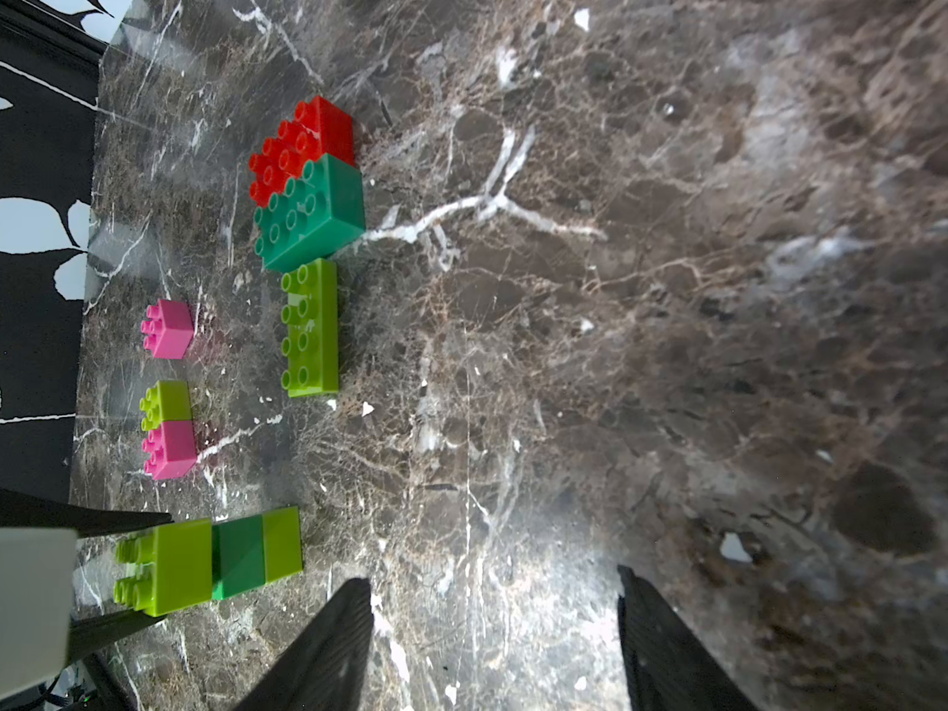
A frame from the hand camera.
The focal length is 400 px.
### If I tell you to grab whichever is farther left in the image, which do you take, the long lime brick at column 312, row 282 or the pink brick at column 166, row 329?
the pink brick

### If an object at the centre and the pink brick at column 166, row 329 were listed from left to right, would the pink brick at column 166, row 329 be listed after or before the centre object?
before

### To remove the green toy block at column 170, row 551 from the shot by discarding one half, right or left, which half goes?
left

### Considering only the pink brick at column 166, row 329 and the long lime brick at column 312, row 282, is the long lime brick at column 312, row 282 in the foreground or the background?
the foreground

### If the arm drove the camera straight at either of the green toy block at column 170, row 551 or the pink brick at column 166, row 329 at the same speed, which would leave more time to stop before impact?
the pink brick

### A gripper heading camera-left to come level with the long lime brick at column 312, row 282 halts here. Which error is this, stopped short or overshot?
stopped short

